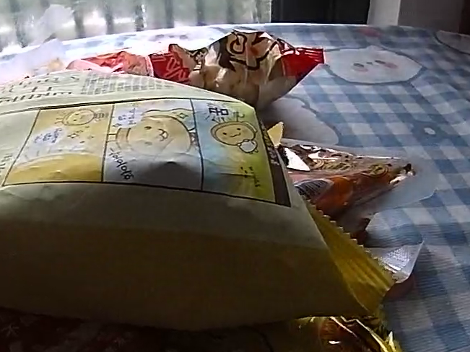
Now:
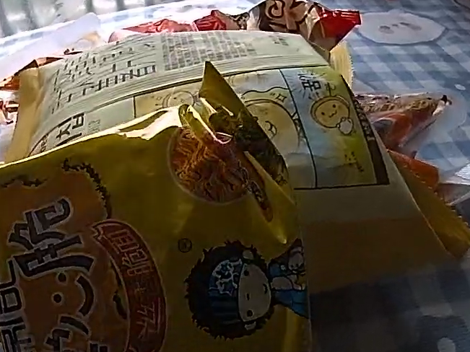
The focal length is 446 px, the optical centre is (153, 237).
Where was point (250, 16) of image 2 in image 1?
[209, 51]
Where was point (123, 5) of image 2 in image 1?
[111, 25]
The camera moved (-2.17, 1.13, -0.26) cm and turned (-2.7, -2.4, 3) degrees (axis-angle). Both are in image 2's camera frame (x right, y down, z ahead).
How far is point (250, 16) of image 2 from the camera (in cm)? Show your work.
Same point in image 1: (209, 51)
Lens distortion: too large to triangulate
Depth by eye ~ 24.8 cm
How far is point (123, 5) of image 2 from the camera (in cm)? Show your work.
Same point in image 1: (111, 25)
Lens distortion: too large to triangulate
Depth by eye ~ 183.8 cm
